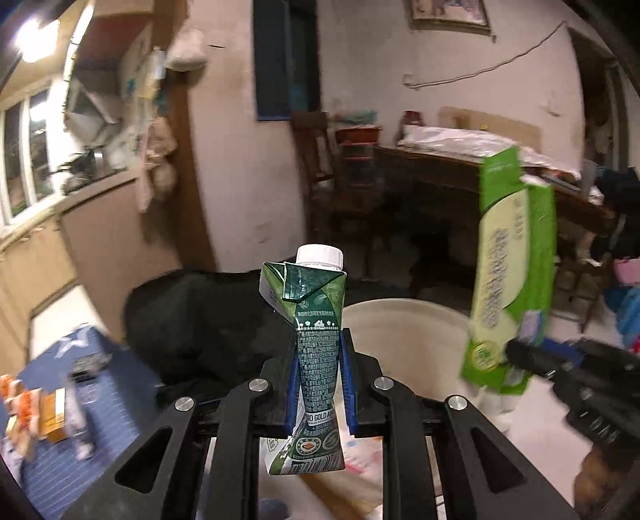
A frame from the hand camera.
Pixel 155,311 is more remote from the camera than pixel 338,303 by 591mm.
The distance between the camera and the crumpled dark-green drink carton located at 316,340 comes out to 104mm.
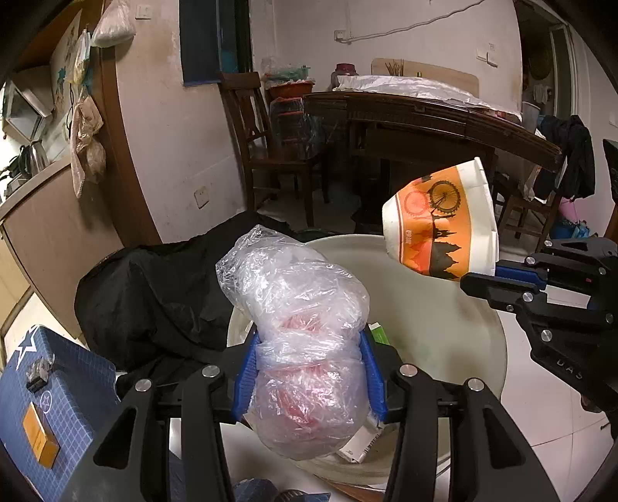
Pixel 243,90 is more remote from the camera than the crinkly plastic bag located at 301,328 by 979mm.
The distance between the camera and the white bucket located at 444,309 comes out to 240mm.
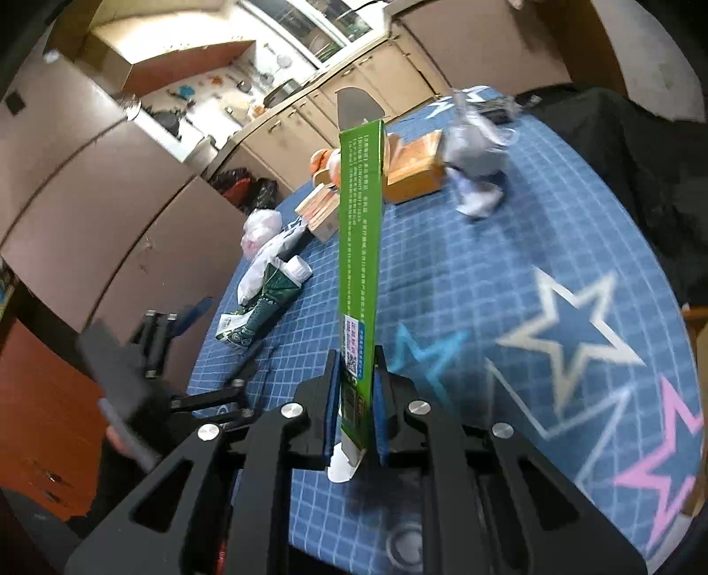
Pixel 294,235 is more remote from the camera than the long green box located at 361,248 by 236mm.
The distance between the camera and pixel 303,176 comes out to 1268mm.
